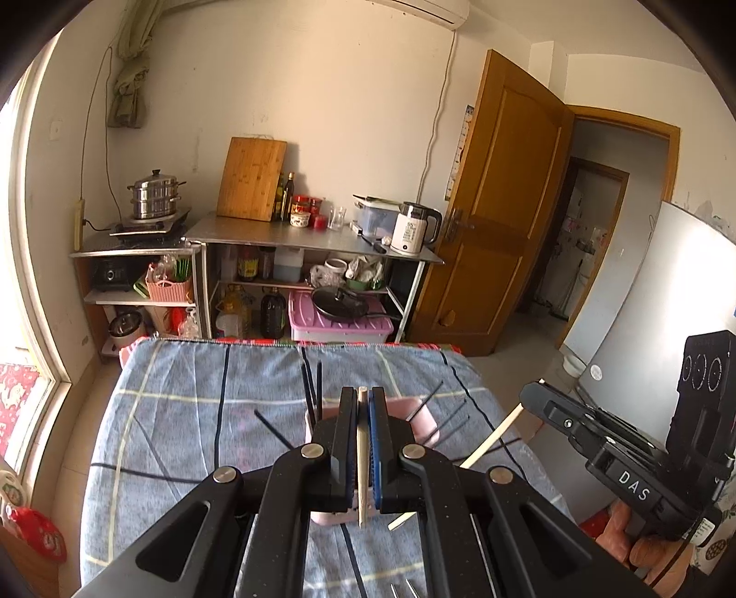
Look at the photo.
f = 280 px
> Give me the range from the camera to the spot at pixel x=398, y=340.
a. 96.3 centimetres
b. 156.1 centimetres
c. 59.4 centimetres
b.
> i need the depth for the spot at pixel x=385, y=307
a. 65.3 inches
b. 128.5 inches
a.
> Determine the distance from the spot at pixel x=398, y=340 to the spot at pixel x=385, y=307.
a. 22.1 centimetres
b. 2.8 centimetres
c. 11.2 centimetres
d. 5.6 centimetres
a.
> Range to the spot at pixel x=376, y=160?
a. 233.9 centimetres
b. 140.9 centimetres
b.
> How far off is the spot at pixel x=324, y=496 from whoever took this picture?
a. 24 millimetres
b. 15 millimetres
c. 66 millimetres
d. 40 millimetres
c.
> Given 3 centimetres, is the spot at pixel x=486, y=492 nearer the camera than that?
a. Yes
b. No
b.
